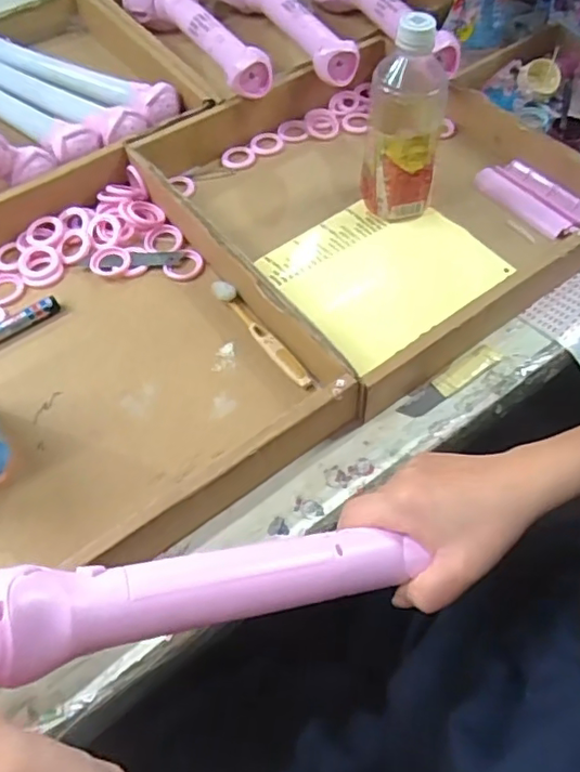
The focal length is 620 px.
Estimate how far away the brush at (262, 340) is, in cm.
53.9
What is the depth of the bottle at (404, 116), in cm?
57.5
